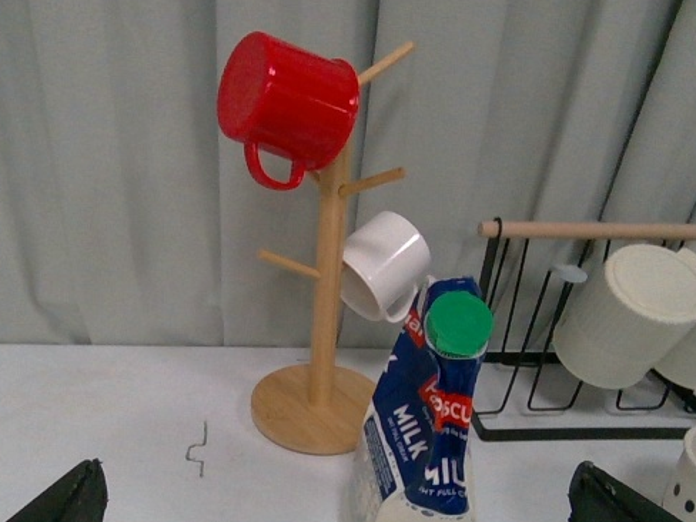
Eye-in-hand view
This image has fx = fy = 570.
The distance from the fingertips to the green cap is 18.8cm.
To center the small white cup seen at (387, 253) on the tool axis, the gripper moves 8.2cm right and 9.6cm down.
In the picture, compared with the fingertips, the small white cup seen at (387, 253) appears higher.
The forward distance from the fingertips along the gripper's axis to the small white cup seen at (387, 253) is 35.9cm.
